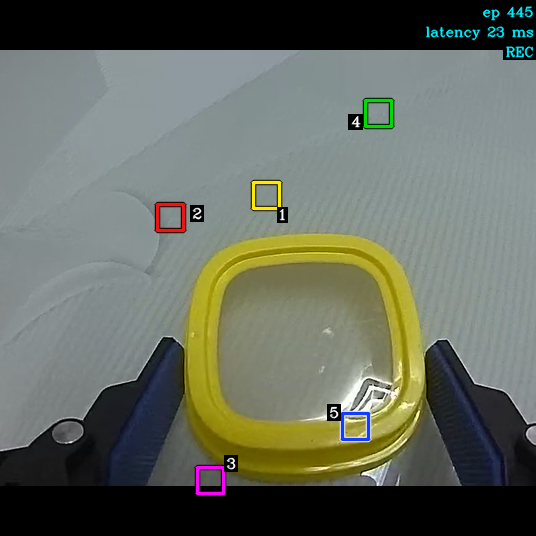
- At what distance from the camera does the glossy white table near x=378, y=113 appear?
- 18.5 cm
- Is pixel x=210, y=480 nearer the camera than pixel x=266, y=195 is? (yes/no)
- Yes
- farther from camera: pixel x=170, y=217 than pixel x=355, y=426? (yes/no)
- Yes
